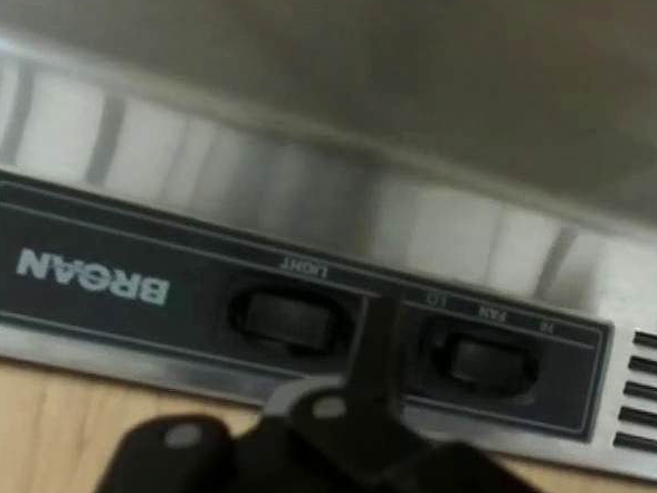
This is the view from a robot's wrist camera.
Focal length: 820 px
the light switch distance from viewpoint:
18.6 centimetres
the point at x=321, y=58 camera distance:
16.7 centimetres
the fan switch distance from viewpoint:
19.0 centimetres
